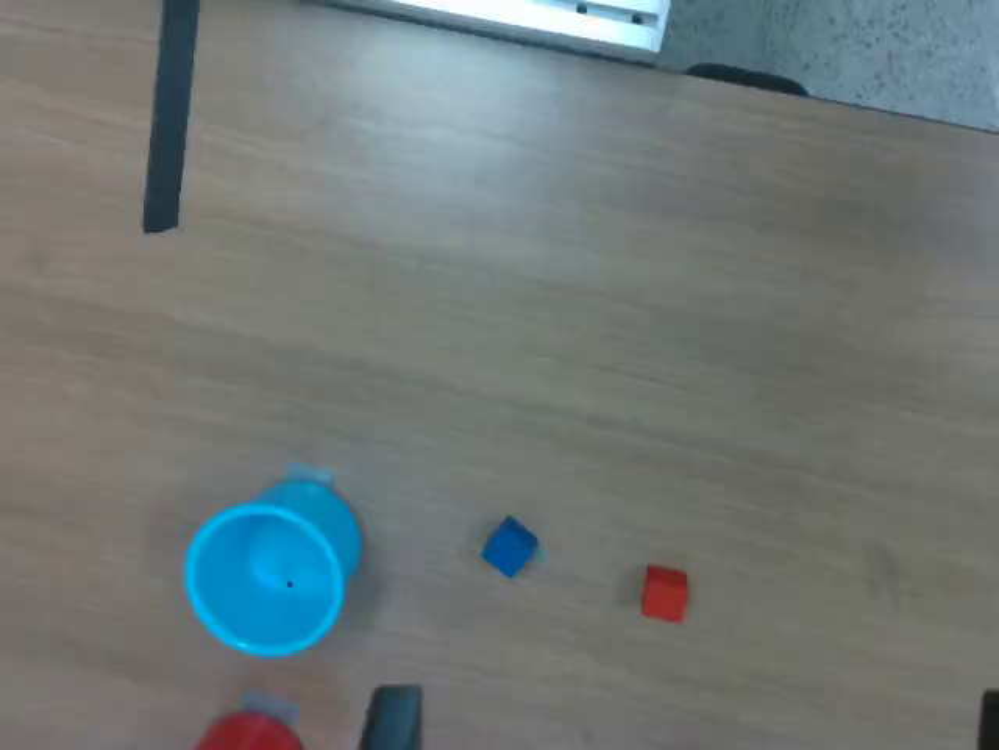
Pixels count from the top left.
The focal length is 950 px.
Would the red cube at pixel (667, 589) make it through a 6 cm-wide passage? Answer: yep
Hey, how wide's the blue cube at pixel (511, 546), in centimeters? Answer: around 2.9 cm
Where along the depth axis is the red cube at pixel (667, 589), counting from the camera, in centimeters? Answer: around 60.4 cm
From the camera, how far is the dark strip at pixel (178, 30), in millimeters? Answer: around 592 mm
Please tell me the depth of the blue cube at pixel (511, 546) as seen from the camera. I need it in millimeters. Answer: around 612 mm
